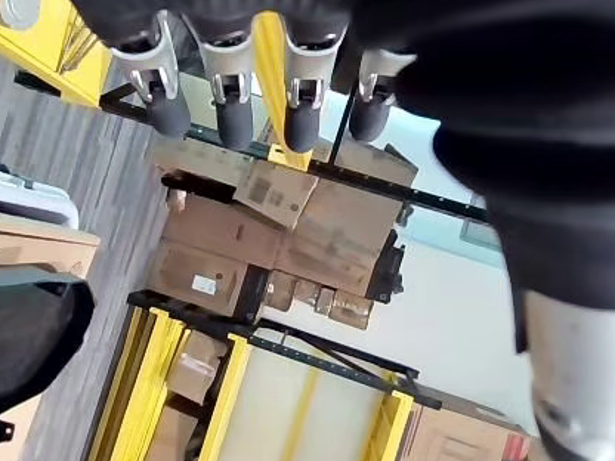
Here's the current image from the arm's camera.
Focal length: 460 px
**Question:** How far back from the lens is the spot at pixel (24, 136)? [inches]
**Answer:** approximately 41.2 in

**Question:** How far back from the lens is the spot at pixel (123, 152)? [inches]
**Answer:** approximately 60.5 in

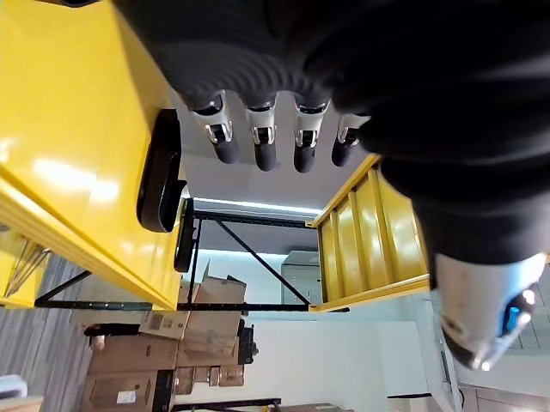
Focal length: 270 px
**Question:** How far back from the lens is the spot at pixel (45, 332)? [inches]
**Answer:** approximately 52.0 in

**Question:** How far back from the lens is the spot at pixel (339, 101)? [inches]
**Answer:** approximately 3.2 in

